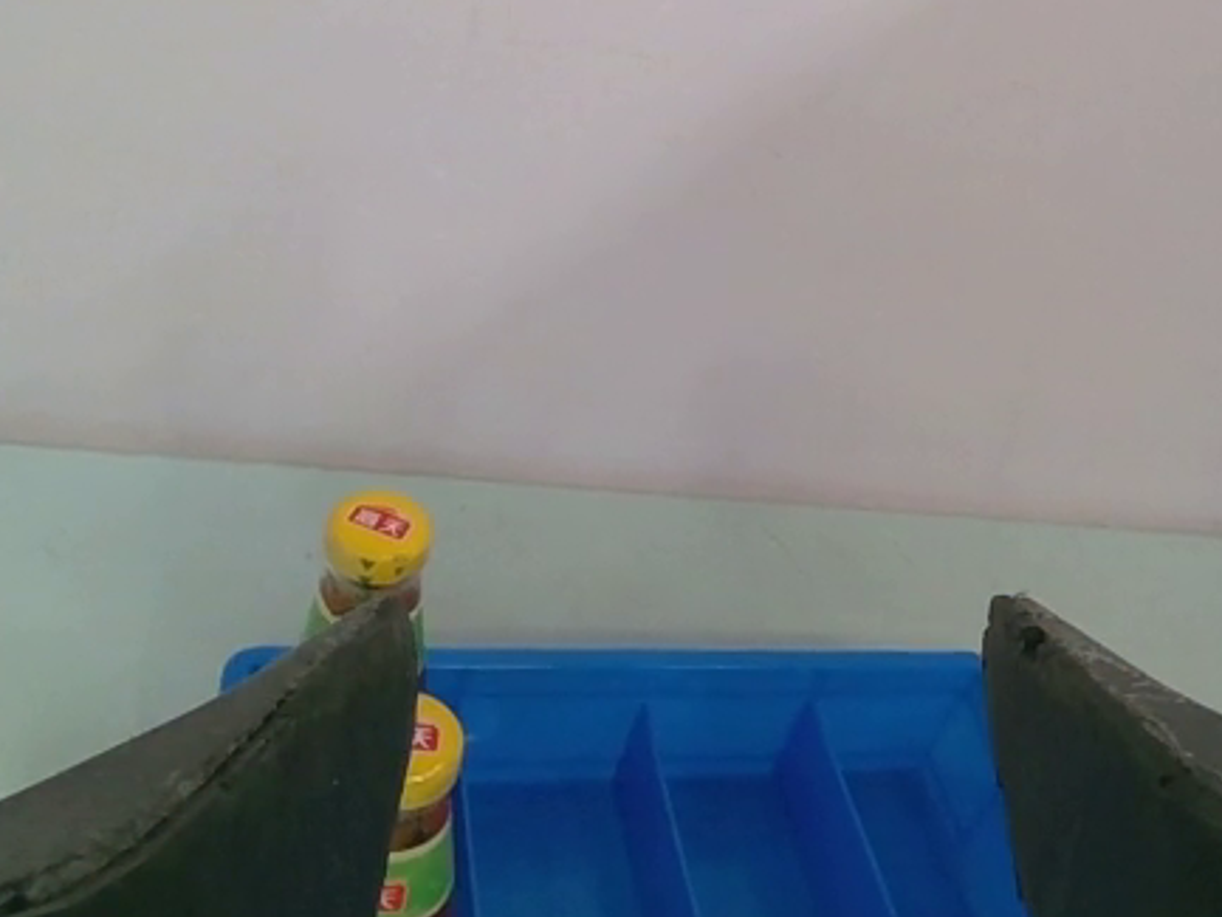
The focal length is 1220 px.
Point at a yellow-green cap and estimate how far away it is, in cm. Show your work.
Position in the image: (376, 534)
Opposite edges: (325, 538), (430, 538)
Apparent size = 430 − 325 = 105 px
True size ≈ 3.2 cm
Depth = focal length × true size / apparent size = 1220 × 3.2 / 105 = 37.2 cm
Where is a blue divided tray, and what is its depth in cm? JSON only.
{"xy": [752, 873], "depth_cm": 55.2}
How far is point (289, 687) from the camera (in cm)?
11.0
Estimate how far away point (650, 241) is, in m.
0.64
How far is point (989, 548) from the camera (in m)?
0.81
